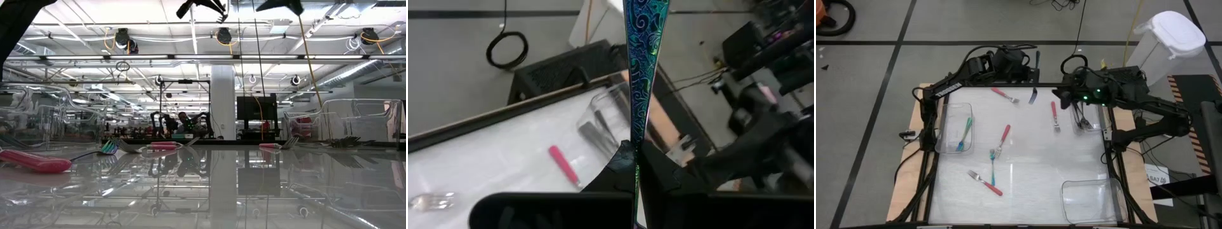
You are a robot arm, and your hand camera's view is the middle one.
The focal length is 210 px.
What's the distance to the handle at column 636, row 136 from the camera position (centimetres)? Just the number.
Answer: 9.9
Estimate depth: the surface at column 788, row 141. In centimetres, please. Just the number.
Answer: 18.4
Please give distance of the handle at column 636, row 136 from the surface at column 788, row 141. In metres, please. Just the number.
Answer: 0.171
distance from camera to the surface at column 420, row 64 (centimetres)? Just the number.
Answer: 117.8
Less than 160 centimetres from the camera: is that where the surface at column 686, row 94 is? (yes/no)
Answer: No
